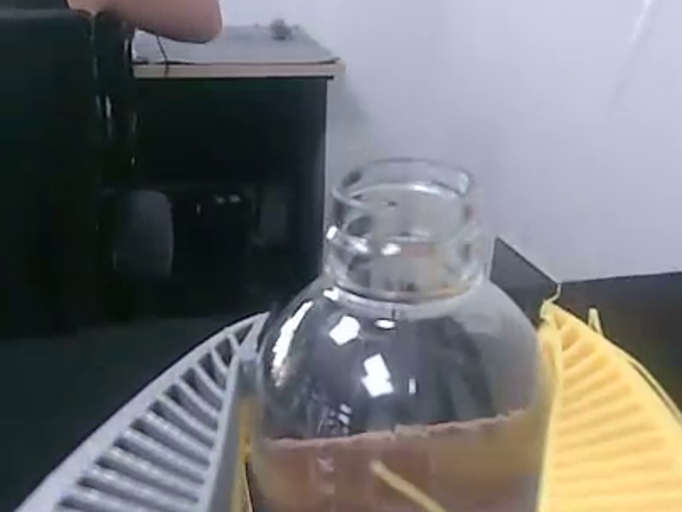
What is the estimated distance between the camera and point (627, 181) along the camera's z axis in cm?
118.6

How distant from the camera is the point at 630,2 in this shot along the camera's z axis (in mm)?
1132

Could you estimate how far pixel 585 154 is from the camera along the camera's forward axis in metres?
1.276

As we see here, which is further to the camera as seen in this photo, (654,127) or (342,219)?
(654,127)

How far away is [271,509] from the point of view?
0.379 ft

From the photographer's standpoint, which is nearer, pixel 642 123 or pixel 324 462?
pixel 324 462

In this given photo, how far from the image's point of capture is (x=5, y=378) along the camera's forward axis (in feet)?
1.469

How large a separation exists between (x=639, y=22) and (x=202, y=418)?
1183 mm

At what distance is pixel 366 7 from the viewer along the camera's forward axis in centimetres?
189.9

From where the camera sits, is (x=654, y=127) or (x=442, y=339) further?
(x=654, y=127)

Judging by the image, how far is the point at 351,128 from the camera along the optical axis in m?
1.987

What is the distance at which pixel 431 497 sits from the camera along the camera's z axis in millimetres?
106

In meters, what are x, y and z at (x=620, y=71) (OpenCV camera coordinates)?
(0.439, -0.289, 1.168)

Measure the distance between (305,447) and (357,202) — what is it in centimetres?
3.4

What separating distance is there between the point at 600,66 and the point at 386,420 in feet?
4.027

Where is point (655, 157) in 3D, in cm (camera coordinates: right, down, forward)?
(47.1, -14.7, 111.9)

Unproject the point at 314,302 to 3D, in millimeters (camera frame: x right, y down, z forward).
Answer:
(-4, 7, 115)

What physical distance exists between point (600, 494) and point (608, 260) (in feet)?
4.054

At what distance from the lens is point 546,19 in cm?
132.7

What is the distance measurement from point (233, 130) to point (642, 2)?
103.4 cm

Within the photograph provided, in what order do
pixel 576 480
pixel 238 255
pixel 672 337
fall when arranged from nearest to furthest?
pixel 576 480, pixel 672 337, pixel 238 255

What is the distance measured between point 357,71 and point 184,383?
1.919 meters

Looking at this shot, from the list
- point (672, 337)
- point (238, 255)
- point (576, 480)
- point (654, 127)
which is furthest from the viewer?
point (238, 255)
